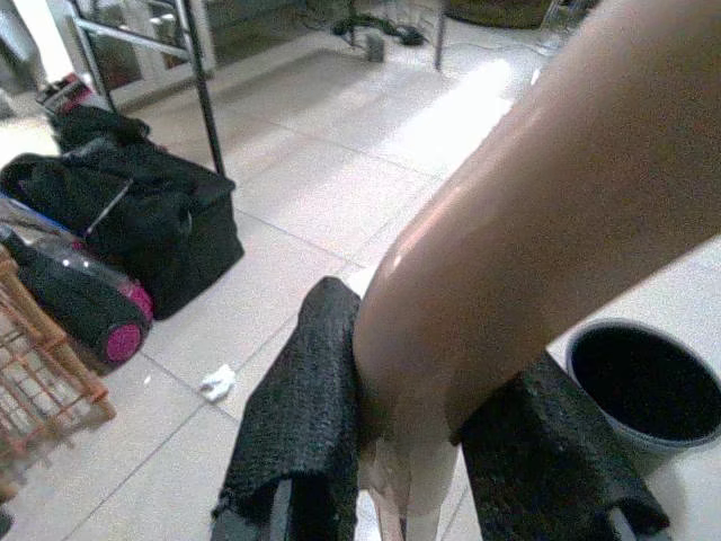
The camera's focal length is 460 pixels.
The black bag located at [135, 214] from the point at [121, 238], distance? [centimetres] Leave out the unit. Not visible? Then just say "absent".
5.6
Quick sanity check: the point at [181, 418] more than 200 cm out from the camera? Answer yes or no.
No
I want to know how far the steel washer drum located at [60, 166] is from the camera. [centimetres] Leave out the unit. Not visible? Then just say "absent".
absent
